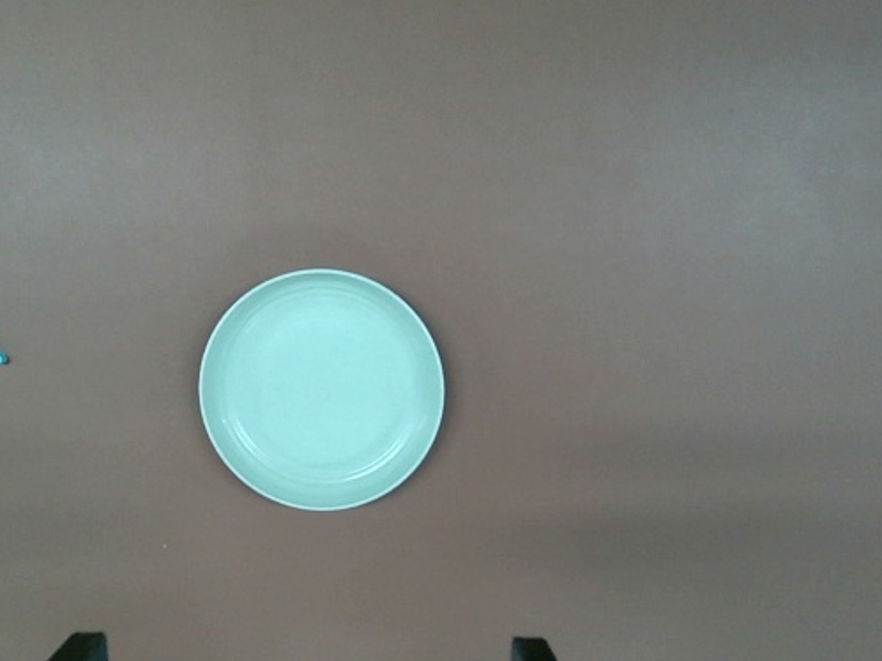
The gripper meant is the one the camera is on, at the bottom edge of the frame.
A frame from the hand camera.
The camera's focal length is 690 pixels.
| fingertip-to-green plate at [320, 389] distance | 417 millimeters |
